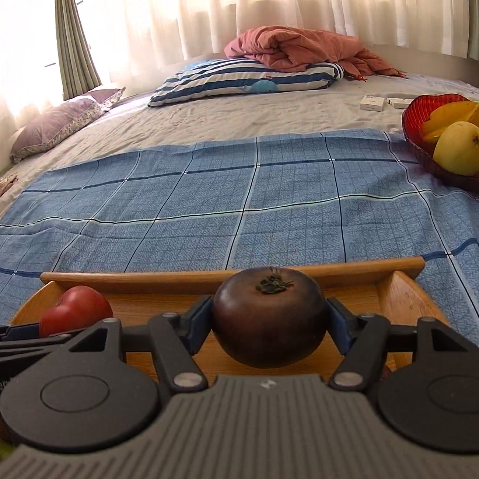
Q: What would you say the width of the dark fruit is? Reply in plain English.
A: About 5.2 cm across.
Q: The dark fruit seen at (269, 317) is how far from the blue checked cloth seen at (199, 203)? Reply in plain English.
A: It comes to 23.8 cm.
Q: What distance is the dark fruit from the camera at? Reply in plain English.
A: Approximately 10.8 cm.
